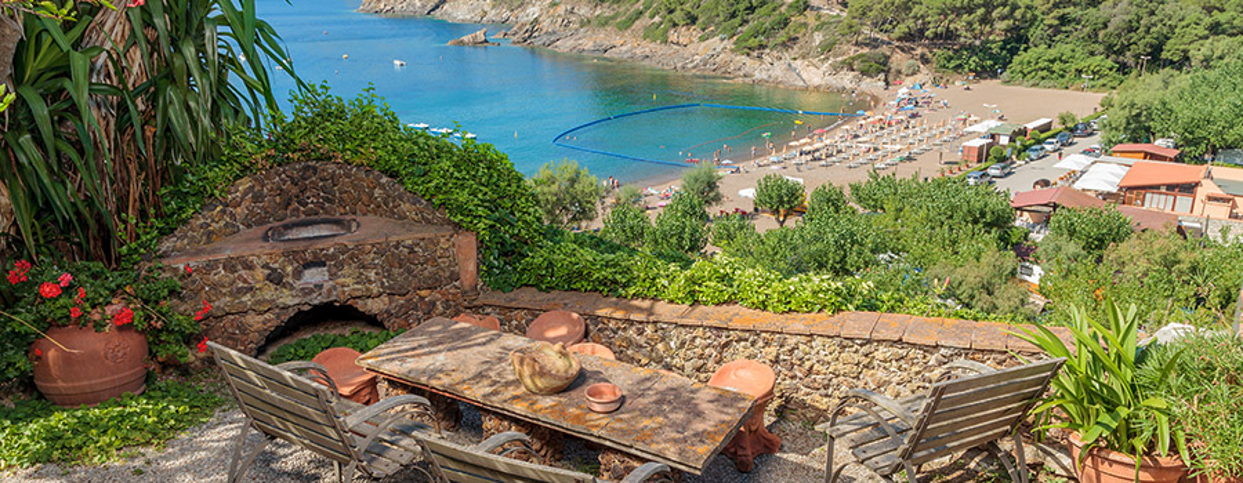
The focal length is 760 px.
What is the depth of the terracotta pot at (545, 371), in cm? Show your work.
Edges: (511, 368), (581, 368)
Actual size ~ 35.5 cm
Apparent size = 581 - 511 = 70 px
Distance from the camera = focal length * actual size / apparent size = 760 * 35.5 / 70 = 385.4 cm
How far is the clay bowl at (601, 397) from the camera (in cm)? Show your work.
Edges: (583, 396), (623, 396)
Actual size ~ 19.7 cm
Apparent size = 623 - 583 = 40 px
Distance from the camera = focal length * actual size / apparent size = 760 * 19.7 / 40 = 374.3 cm
